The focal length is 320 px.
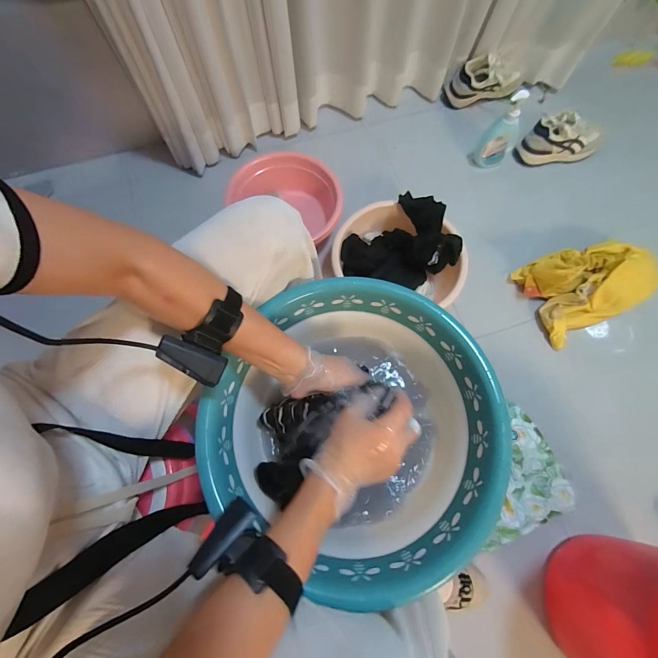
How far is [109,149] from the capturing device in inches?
42.69

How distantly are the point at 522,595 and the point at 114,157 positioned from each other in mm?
1658

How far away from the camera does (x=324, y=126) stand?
3.488 ft

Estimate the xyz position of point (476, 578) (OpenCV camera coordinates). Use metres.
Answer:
(0.302, 0.512, 0.648)

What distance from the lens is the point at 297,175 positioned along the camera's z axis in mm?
903

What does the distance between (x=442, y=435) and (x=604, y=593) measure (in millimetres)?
456

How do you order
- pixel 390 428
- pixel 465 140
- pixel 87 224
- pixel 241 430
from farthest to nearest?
1. pixel 465 140
2. pixel 241 430
3. pixel 390 428
4. pixel 87 224

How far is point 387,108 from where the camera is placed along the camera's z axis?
3.723 feet

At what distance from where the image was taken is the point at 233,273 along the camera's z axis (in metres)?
0.37

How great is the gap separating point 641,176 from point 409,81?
116.5cm

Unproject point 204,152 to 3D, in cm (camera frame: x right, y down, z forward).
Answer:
(-37.1, -52.6, 94.1)

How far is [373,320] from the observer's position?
495mm

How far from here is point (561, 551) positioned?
68.0 cm

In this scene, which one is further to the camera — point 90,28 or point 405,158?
point 405,158

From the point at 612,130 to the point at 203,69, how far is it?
1656mm

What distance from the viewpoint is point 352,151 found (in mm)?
1096

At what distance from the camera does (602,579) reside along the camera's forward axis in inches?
23.33

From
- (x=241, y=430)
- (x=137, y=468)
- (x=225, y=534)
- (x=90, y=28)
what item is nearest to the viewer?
(x=225, y=534)

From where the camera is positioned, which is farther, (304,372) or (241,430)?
(241,430)

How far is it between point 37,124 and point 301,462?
131.9 cm

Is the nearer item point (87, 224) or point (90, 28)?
point (87, 224)

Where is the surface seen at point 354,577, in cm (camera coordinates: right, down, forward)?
(2.9, 27.4, 34.9)

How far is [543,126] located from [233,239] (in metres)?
1.11
